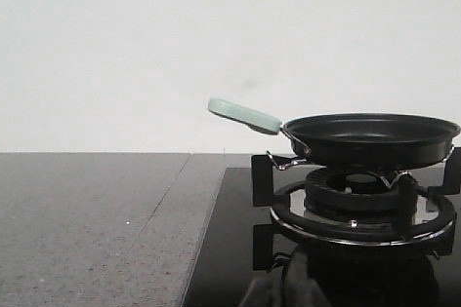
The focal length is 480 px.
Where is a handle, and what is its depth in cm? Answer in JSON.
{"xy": [261, 122], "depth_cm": 38.1}
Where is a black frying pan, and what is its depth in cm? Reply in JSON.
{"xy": [417, 149], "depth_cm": 37.4}
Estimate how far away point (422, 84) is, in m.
0.704
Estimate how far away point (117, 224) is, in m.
0.452
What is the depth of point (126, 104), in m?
0.694
